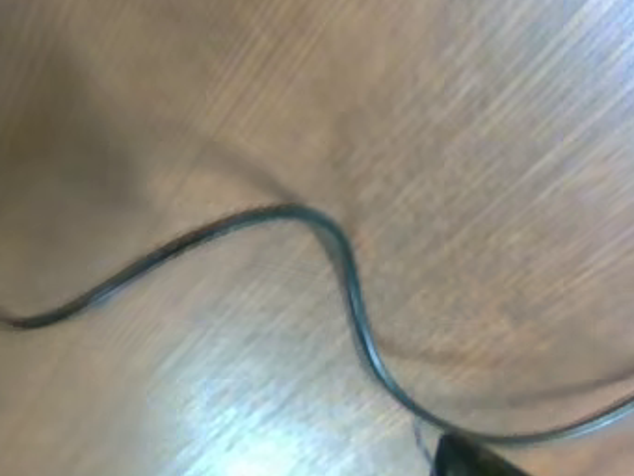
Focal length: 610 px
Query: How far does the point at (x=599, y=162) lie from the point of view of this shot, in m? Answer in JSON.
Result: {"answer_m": 0.162}
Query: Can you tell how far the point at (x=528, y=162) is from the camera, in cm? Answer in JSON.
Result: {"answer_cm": 16.1}
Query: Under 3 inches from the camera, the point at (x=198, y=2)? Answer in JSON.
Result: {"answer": false}
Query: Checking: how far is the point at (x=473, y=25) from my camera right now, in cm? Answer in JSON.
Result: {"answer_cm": 14.2}
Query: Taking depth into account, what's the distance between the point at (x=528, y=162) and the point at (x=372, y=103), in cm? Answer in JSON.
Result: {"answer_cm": 4.2}
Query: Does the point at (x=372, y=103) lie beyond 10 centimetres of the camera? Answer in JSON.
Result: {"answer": true}
